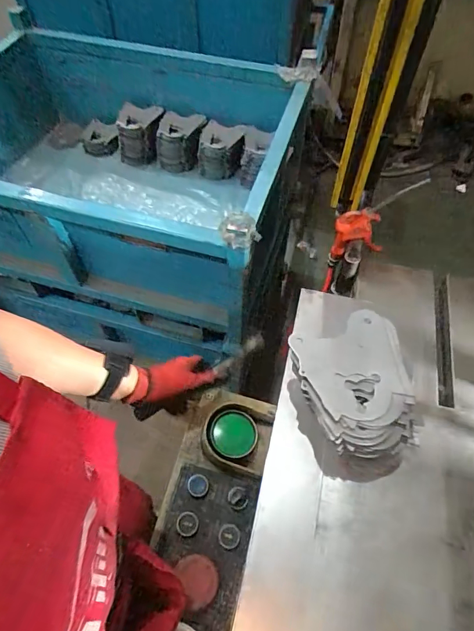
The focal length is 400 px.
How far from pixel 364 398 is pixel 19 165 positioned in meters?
1.246

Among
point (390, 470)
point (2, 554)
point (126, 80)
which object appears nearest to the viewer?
point (2, 554)

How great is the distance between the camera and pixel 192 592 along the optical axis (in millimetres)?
491

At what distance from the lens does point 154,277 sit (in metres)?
0.994

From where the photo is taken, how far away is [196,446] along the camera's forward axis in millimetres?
607

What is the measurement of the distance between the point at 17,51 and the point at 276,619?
1448mm

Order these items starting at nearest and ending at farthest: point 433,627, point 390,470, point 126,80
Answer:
1. point 433,627
2. point 390,470
3. point 126,80

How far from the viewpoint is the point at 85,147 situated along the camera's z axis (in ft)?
4.227

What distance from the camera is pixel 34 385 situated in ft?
0.798

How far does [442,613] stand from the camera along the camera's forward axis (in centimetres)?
43.5

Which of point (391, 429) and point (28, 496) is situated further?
point (391, 429)

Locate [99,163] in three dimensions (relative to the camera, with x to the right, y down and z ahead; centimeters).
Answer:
(-43.2, -47.8, 126.4)

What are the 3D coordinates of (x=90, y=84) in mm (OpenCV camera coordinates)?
(-437, -690, 1199)

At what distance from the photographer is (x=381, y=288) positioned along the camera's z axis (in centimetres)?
67.6

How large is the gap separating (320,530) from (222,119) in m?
1.115

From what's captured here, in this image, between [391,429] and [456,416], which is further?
[456,416]

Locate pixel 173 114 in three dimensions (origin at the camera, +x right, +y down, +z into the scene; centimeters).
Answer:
(-19.1, -60.5, 120.9)

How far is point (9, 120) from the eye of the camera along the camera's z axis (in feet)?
3.866

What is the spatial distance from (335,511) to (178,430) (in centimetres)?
85.0

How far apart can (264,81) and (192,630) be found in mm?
1171

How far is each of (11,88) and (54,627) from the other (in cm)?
137.2

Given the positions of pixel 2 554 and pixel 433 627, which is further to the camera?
pixel 433 627

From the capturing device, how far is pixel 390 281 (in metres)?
0.679
